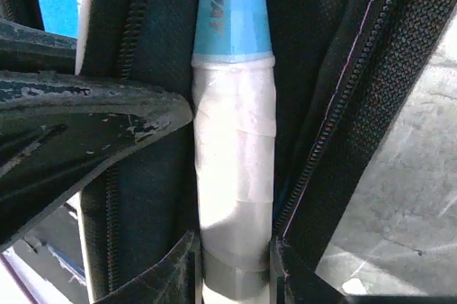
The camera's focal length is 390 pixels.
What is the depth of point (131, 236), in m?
0.149
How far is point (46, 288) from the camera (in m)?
0.407
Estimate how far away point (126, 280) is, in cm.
16.1
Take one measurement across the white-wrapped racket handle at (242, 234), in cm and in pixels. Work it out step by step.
Actual size ≈ 2.3 cm
Edge pixels: (201, 234), (270, 234)
Size in the image = 270 - 201 = 69 px
